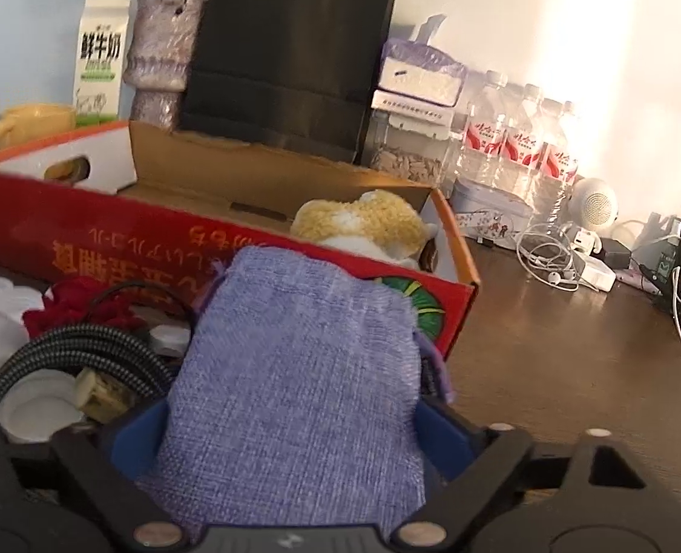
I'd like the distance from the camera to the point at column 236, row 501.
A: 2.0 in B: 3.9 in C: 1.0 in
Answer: B
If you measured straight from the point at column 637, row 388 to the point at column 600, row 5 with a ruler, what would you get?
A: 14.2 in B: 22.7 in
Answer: B
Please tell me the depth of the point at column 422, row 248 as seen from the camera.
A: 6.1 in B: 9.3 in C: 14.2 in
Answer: C
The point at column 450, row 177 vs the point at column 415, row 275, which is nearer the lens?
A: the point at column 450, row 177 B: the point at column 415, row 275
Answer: B
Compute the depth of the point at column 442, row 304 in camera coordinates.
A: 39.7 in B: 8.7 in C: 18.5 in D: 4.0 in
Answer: B
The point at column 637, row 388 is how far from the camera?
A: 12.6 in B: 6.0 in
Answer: A
